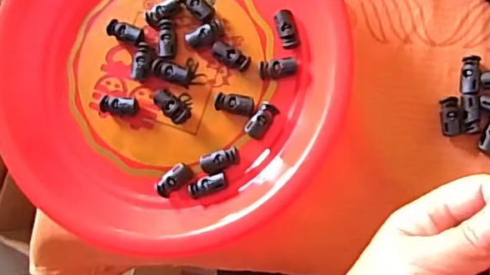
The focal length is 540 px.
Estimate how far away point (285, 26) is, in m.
0.381
